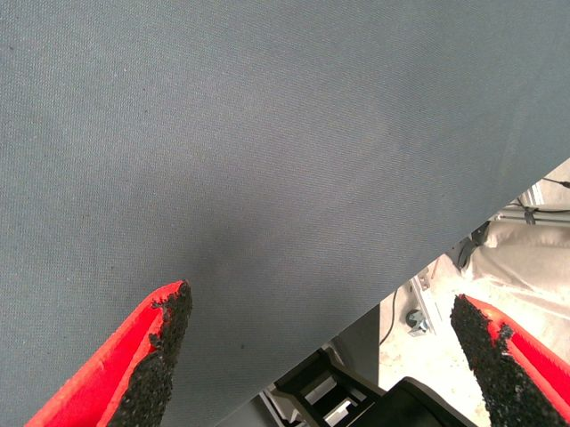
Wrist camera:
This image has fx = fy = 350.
(1) depth of the spot at (543,275) relative to the spot at (418,40), how much more
Report lengths in centimeters. Roughly is fine.
Solution: My estimate is 79 centimetres.
(2) How far is the spot at (419,222) from the spot at (360,106) in centimeters? Roughly is fine.
Solution: Roughly 8 centimetres in a straight line.
(3) Which sits further from the lens, the spot at (153,78) or the spot at (312,411)?
Solution: The spot at (312,411), it's more distant.
(4) Length of the straight line joining the spot at (543,275) and the spot at (153,78) in centimeters? Roughly is fine.
Solution: About 118 centimetres, straight-line.
(5) What's the z-distance of the spot at (360,106) from the camera in centimeters? Roughly is fine.
Solution: It's roughly 18 centimetres from the lens.
(6) I'm trying to figure out how much farther back the spot at (419,222) is than the spot at (296,243). Any idea in centimeters? Roughly is fine.
Solution: by 3 centimetres
(7) What's the spatial distance between the spot at (312,411) and the spot at (418,40) in centimeters? Roughly is fine.
Solution: Estimated: 54 centimetres.
